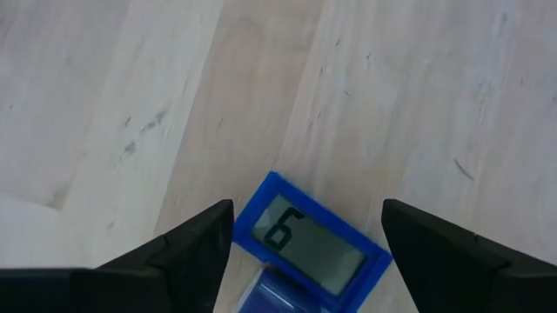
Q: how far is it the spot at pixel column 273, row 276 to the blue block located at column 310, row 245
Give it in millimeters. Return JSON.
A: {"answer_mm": 19}
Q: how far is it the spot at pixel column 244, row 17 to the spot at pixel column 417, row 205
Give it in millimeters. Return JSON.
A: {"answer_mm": 122}
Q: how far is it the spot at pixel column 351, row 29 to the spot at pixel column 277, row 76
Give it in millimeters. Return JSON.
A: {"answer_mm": 43}
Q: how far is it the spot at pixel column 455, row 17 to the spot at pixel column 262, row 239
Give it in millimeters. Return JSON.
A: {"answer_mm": 138}
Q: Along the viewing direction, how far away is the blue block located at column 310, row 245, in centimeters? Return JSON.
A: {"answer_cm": 11.9}
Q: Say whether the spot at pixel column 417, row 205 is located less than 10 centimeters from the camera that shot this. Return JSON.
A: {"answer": false}
